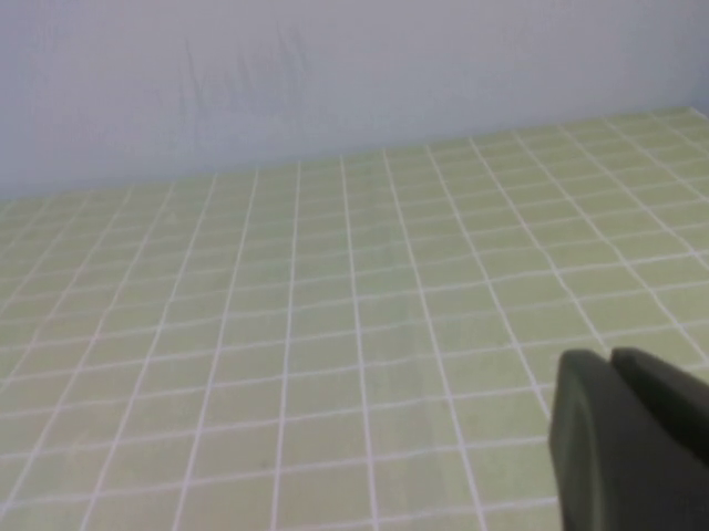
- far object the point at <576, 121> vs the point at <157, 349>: point at <576, 121>
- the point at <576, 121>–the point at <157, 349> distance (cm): 56
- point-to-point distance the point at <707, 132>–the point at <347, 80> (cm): 39
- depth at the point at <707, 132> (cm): 71
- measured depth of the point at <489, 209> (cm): 62
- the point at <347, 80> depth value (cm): 75
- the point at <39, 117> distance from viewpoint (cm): 75
